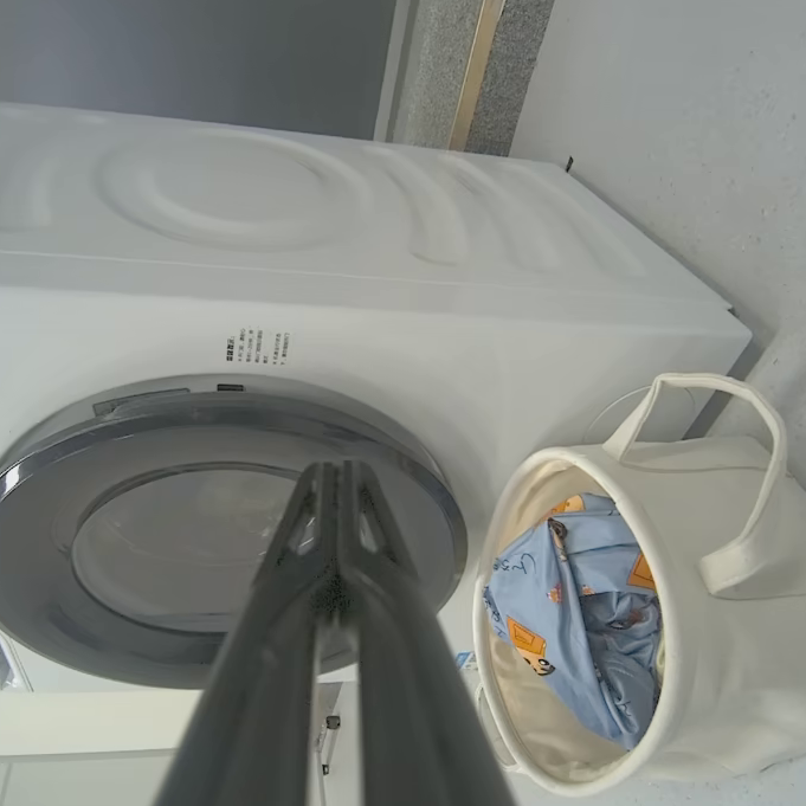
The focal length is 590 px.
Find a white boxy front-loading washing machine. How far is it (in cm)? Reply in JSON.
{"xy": [76, 315], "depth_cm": 40.9}
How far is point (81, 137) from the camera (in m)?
0.631
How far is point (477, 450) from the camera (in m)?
0.546
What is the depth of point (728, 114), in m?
0.570
